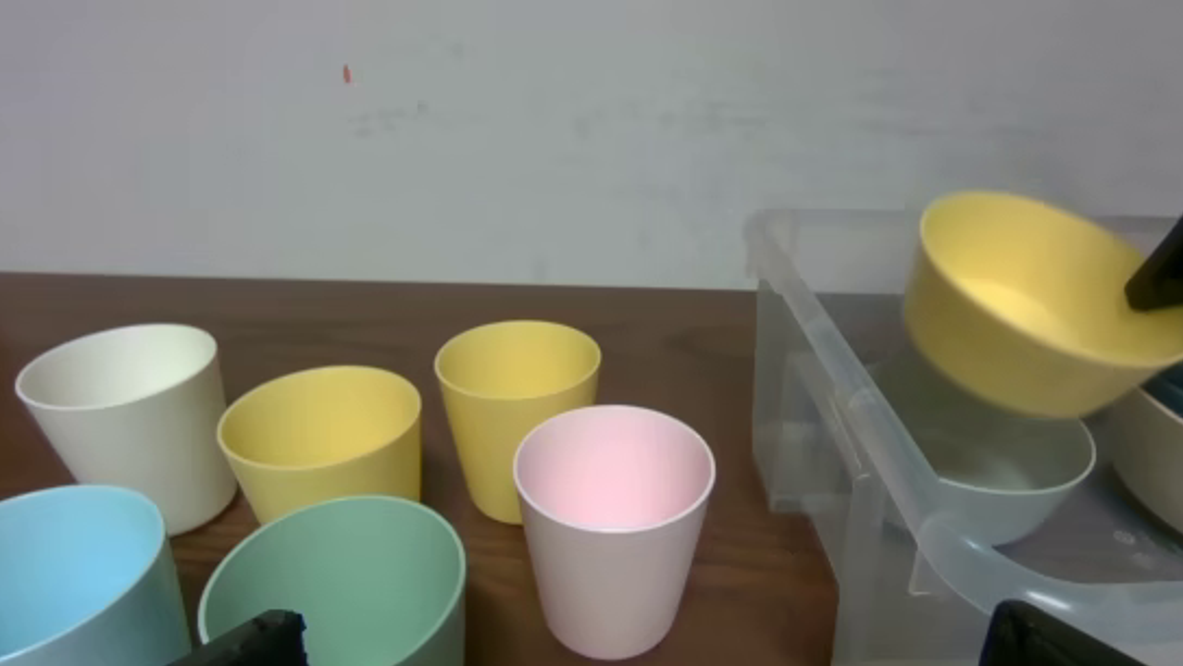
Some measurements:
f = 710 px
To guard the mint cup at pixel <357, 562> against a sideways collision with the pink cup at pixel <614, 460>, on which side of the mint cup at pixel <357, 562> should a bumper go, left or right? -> right
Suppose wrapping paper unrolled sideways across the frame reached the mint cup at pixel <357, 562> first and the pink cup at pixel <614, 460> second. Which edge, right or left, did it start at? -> left
